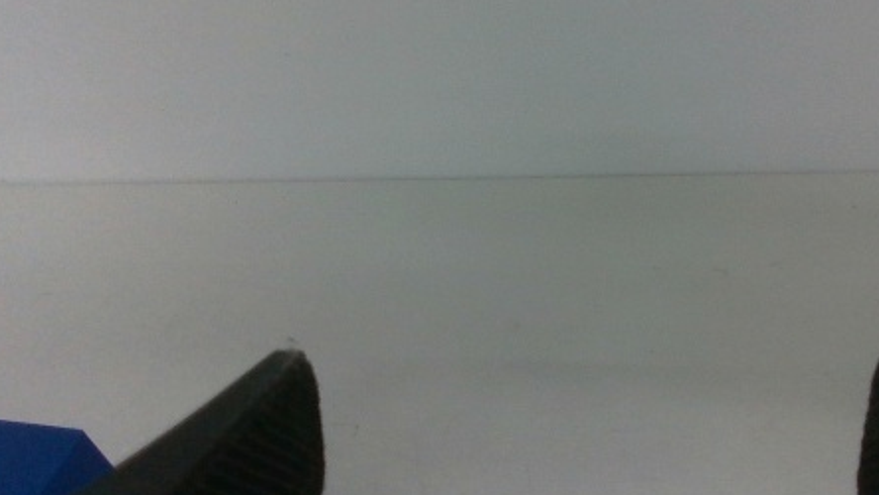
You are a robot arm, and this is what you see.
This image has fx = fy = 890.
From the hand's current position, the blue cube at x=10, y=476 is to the left.
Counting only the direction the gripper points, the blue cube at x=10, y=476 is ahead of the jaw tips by 16.1 cm.
